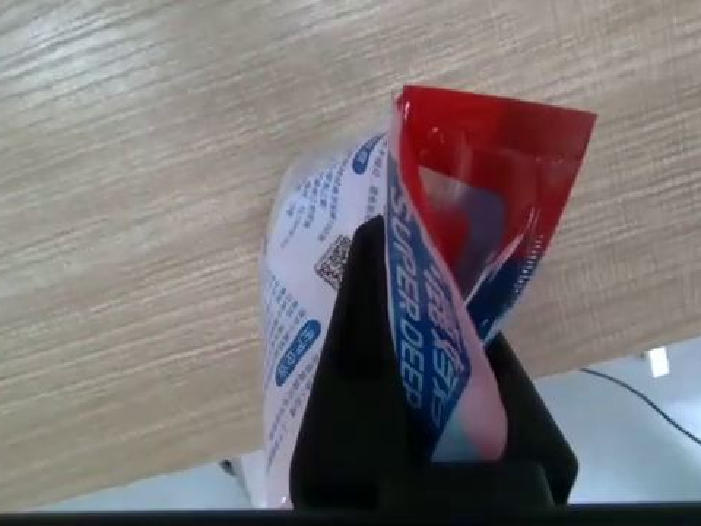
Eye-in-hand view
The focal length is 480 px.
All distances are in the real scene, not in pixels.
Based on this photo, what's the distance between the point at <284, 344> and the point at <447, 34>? Around 124 millimeters
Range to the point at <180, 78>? Around 177 millimeters
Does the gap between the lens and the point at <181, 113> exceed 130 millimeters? Yes
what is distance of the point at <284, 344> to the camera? Around 119 millimeters
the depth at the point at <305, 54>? Around 172 millimeters
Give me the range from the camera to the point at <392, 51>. Around 170 millimeters
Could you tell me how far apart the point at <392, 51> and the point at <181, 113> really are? Around 83 millimeters
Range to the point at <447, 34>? Around 167 millimeters
